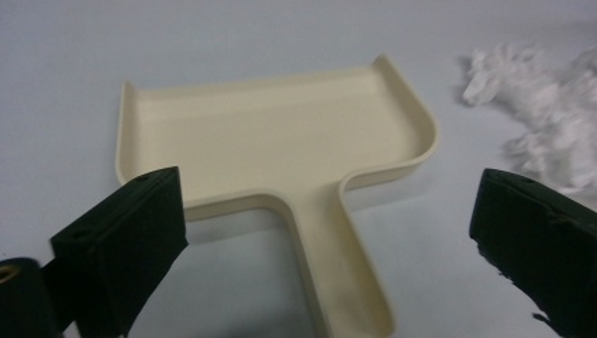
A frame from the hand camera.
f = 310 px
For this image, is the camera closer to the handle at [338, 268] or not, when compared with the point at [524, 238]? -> No.
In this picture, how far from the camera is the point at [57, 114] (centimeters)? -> 18.5 cm.
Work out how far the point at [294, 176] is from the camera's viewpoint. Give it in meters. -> 0.170 m.
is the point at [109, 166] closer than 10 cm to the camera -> No.
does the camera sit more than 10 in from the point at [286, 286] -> No.
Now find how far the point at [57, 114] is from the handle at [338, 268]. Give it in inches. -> 7.4 in.
